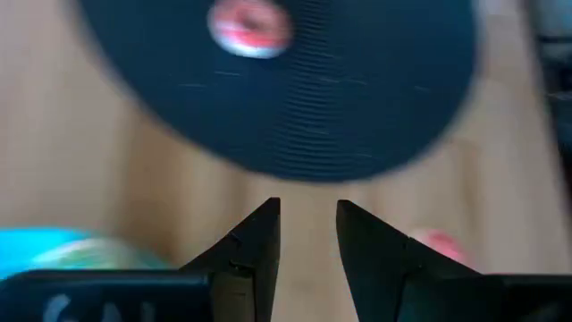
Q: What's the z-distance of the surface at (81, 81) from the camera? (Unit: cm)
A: around 20.1 cm
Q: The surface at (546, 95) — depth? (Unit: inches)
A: around 12.7 in
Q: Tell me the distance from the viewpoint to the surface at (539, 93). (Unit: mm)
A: around 332 mm
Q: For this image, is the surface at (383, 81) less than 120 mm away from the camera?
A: no
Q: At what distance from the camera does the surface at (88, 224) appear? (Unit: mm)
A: around 184 mm
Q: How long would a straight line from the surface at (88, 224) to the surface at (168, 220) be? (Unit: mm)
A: around 48 mm
